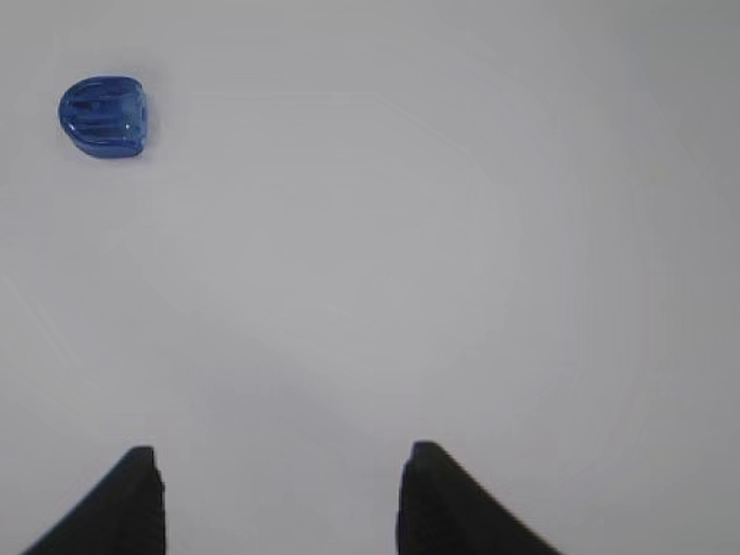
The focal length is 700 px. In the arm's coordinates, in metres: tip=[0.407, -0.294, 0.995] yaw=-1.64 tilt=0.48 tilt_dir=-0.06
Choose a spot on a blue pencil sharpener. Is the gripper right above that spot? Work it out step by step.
Blue pencil sharpener: pixel (106, 118)
Going straight down, the gripper lands at: (271, 393)
Error right in the picture ≈ -0.078 m
Error up in the picture ≈ 0.133 m
Picture right, in the arm's axes = (cos(yaw), sin(yaw)) = (cos(-1.64), sin(-1.64)) = (-0.069, -0.998)
Picture up, in the arm's axes = (-sin(yaw), cos(yaw)) = (0.998, -0.069)
Move = error right × picture right + error up × picture up = -0.078 × (-0.069, -0.998) + 0.133 × (0.998, -0.069) = (0.138, 0.069) m
Goal = tip + move = (0.407, -0.294) + (0.138, 0.069) = (0.545, -0.225) m
Distance to move = √(0.138² + 0.069²) = 0.154 m
Lined up (within 0.02 m)? 0.154 ≥ 0.02, so no
